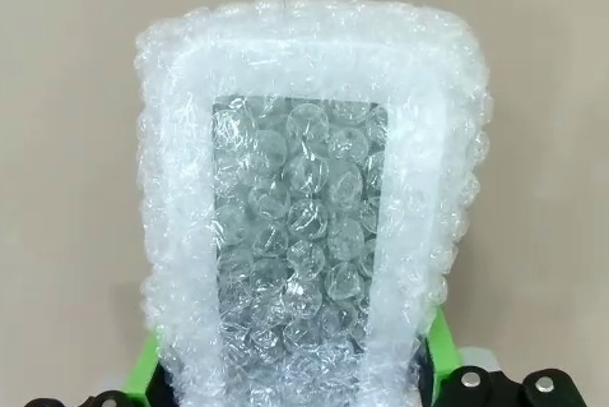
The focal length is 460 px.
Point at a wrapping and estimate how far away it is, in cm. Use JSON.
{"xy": [315, 142], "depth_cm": 10.1}
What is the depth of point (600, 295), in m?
0.172
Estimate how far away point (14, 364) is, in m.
0.199
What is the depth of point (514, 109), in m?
0.163
